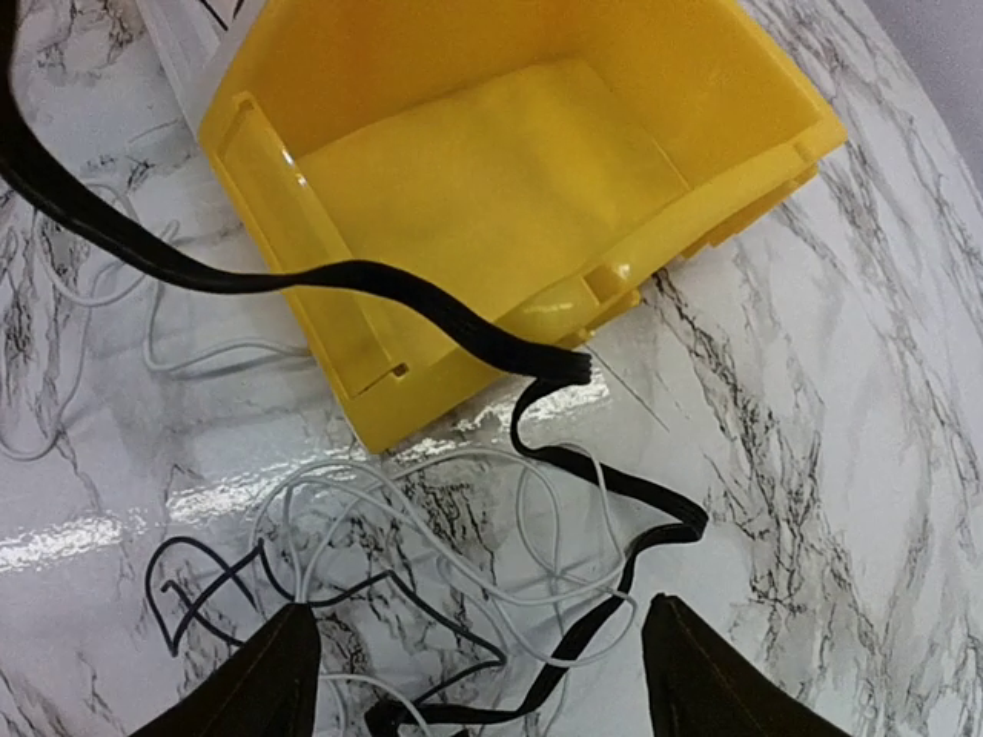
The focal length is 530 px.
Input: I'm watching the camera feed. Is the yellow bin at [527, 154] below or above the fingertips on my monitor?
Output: In the camera image, the yellow bin at [527, 154] is above the fingertips.
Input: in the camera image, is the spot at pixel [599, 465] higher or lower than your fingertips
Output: The spot at pixel [599, 465] is higher in the camera image.
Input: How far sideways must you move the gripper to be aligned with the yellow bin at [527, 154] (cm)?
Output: It's 1.9 centimetres right.
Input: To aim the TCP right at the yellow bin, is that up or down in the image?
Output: Up.
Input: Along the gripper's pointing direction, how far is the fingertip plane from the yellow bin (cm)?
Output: Still 15.2 centimetres.
